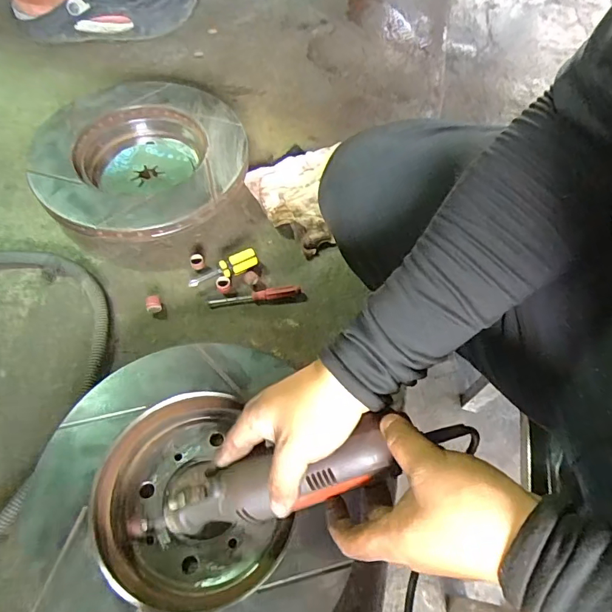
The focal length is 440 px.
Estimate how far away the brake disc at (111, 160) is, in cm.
55.8
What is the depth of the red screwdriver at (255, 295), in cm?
48.9
